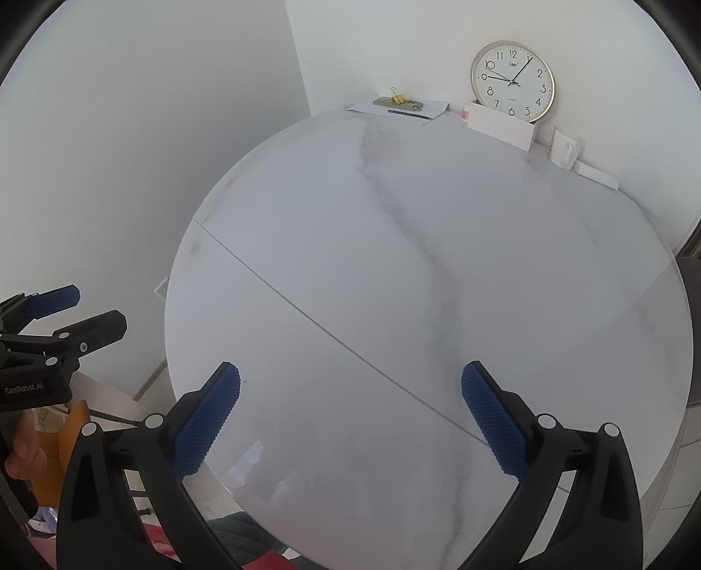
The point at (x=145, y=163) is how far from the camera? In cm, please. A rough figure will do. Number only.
69
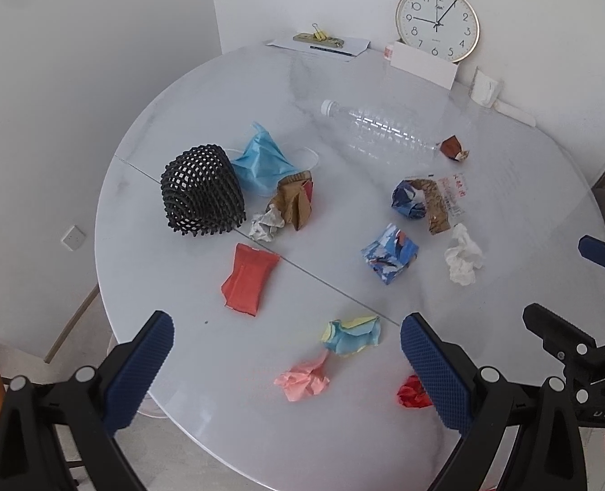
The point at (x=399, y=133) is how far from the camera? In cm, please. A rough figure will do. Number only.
42
